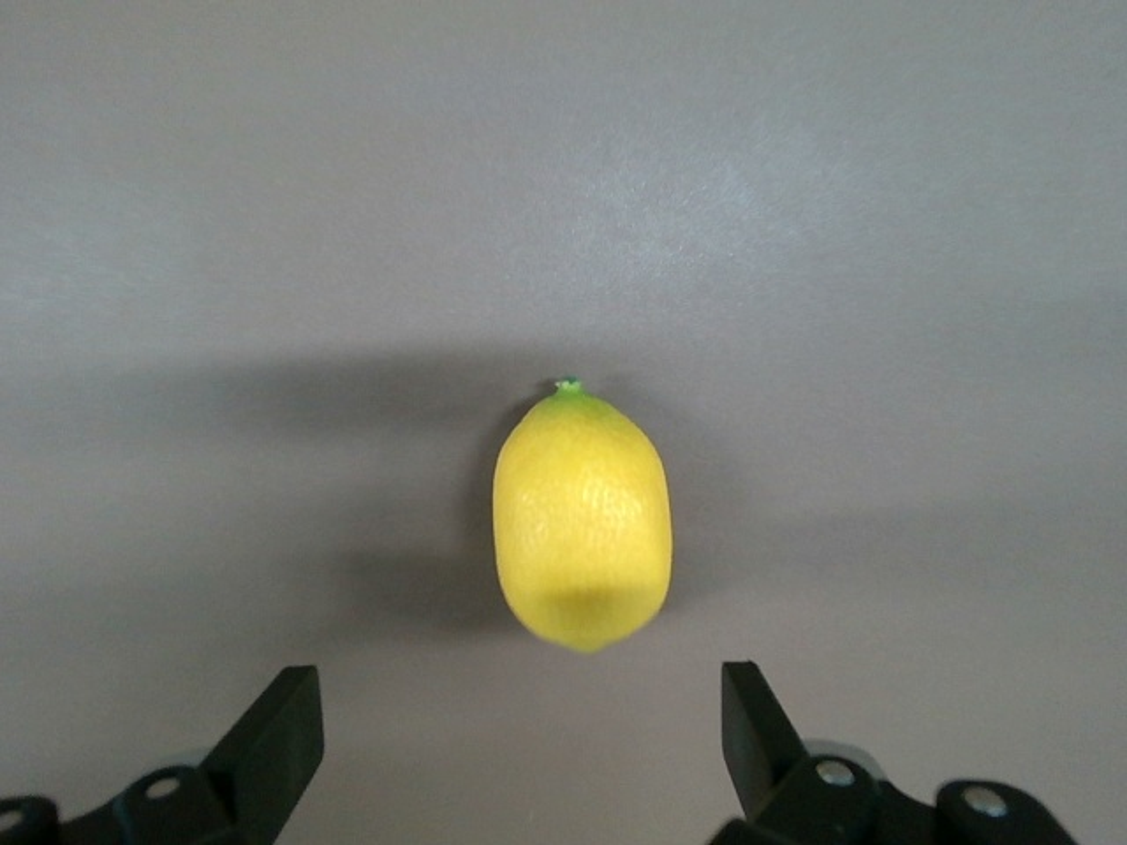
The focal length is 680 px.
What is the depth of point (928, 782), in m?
0.29
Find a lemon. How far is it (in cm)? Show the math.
Pixel: (583, 521)
Edge pixels: (582, 388), (582, 652)
Span in pixels = 652 − 388 = 264 px
Real span ≈ 8.9 cm
Depth = focal length × real span / span in pixels = 680 × 8.9 / 264 = 22.9 cm
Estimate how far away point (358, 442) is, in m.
0.26
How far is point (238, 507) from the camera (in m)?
0.26
